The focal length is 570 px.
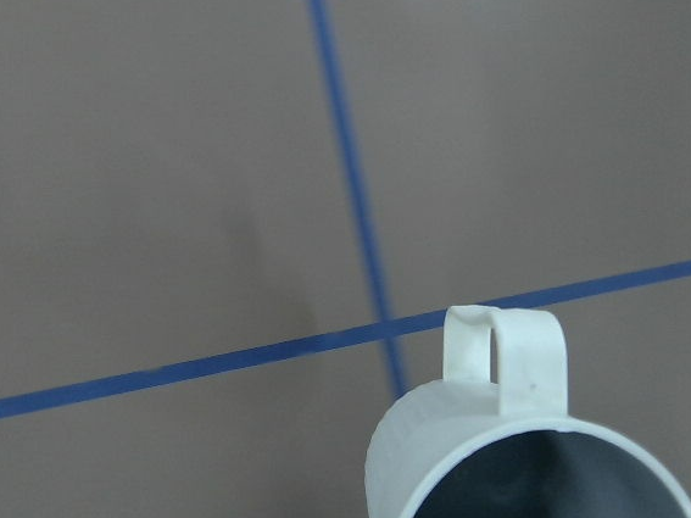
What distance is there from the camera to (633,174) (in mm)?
388

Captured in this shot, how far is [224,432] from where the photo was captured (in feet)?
1.055

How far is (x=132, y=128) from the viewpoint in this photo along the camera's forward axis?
31.6 cm

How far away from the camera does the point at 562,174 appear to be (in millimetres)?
376

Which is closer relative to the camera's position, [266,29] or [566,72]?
[266,29]

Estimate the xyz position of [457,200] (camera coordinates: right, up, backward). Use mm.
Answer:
(71, 37, -358)

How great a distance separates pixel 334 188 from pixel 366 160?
0.087 ft

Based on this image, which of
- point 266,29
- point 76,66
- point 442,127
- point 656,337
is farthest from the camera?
point 656,337

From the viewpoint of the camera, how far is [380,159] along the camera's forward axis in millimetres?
348

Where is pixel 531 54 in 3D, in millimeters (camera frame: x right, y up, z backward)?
(123, 135, -374)

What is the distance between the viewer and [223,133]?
32.7 centimetres

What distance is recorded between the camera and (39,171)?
0.305 metres

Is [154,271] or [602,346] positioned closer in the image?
[154,271]

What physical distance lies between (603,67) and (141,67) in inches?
11.78

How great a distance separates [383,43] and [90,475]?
30.1 centimetres

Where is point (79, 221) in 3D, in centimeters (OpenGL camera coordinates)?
(-14.5, 2.1, -30.9)

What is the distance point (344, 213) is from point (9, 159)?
0.185 meters

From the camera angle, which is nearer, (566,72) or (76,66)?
(76,66)

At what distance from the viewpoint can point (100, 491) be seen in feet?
1.003

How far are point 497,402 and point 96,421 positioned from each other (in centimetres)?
23.0

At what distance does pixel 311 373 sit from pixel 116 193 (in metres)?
0.150

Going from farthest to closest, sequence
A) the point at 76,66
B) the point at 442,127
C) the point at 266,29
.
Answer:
1. the point at 442,127
2. the point at 266,29
3. the point at 76,66

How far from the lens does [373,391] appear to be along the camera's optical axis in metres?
0.341
